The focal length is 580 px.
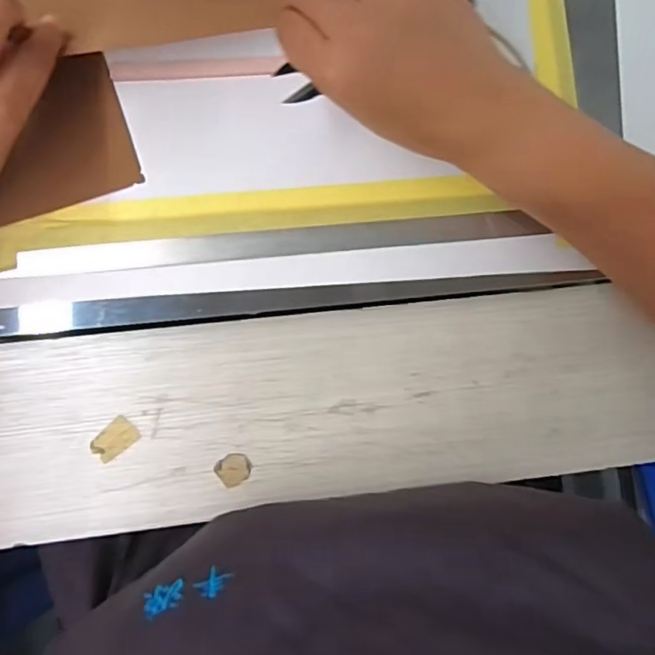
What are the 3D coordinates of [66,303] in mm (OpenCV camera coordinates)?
(-145, -14, 326)

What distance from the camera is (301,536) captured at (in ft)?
0.936

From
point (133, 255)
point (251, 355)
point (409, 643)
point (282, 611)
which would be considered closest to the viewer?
point (409, 643)

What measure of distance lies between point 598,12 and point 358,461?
320mm

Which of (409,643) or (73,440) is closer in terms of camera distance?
(409,643)

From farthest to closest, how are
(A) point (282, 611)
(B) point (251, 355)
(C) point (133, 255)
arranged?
(B) point (251, 355) → (C) point (133, 255) → (A) point (282, 611)

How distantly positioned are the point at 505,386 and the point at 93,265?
0.820ft

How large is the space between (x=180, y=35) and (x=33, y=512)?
0.288 meters

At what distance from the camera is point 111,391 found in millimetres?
347

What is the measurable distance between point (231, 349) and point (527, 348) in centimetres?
18.0

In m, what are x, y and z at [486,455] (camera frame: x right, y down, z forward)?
(0.096, 0.076, 0.354)

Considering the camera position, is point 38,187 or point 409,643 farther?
point 38,187

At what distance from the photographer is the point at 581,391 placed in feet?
1.172

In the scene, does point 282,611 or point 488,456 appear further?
point 488,456

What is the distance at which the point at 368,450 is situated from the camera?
1.153 ft

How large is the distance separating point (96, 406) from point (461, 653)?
0.234 meters

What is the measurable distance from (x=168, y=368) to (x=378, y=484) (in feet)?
0.465

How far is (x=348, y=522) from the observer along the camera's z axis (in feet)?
0.945

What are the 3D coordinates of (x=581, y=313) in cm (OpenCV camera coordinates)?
(15.9, -0.9, 35.7)

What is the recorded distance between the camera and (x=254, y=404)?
348mm

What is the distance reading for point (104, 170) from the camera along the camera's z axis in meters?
0.326

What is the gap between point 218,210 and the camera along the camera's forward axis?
0.325 metres

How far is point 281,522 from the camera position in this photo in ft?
0.970
